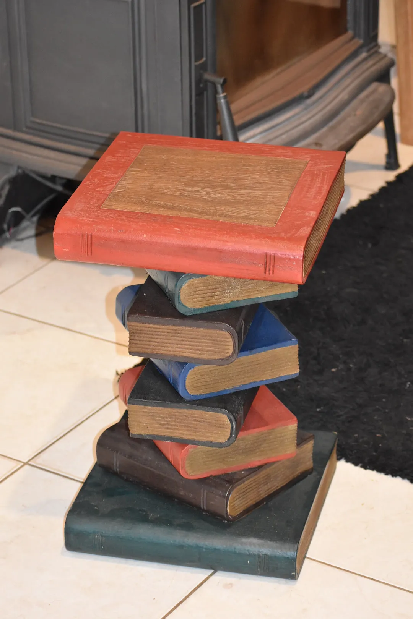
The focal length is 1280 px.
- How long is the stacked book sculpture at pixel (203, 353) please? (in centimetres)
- approx. 53.3 centimetres
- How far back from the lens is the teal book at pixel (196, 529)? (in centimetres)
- approx. 162.8 centimetres
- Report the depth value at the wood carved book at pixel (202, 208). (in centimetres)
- approx. 151.0 centimetres
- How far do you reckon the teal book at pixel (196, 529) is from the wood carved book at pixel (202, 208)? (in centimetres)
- approx. 41.5 centimetres
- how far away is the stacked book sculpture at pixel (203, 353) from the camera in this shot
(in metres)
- approx. 1.555 metres
